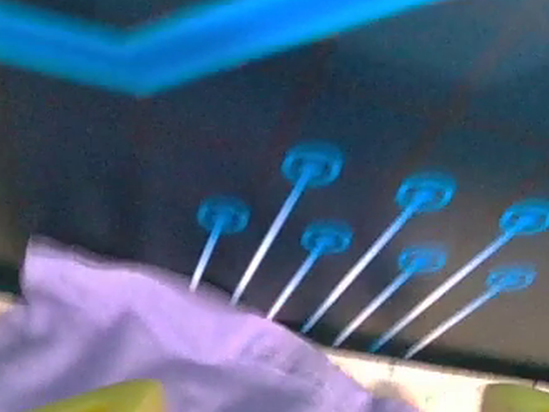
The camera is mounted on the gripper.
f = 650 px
(1) Ranking point (x=14, y=162) and point (x=416, y=274) by distance from the camera, which comes out farther? Use a full sentence.
Solution: Of the two, point (x=14, y=162) and point (x=416, y=274), the farther is point (x=416, y=274).
(2) Ranking point (x=115, y=192) and point (x=122, y=65) by distance from the camera, which comes out farther? Use a full sentence.
Solution: Of the two, point (x=115, y=192) and point (x=122, y=65), the farther is point (x=115, y=192).
(3) Ranking point (x=87, y=74) and point (x=301, y=252) by distance from the camera, which comes out farther? Use a full sentence.
Solution: Of the two, point (x=87, y=74) and point (x=301, y=252), the farther is point (x=301, y=252).
(4) the depth at point (x=201, y=247), in centimeters? No need to be exact. Use a full sentence.
Solution: Point (x=201, y=247) appears at a camera distance of 24 cm.
